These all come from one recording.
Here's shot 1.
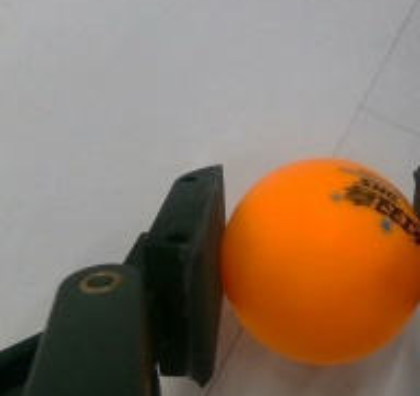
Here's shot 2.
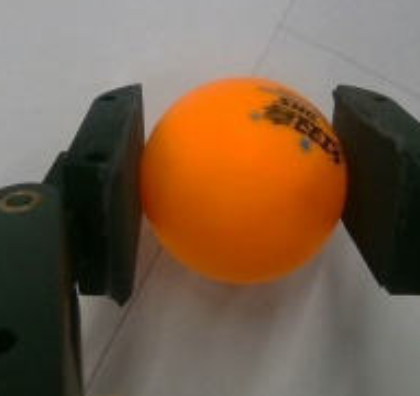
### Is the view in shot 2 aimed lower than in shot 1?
yes

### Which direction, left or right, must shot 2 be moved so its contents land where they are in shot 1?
right

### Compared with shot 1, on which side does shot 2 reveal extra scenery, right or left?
right

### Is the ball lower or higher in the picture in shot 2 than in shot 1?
higher

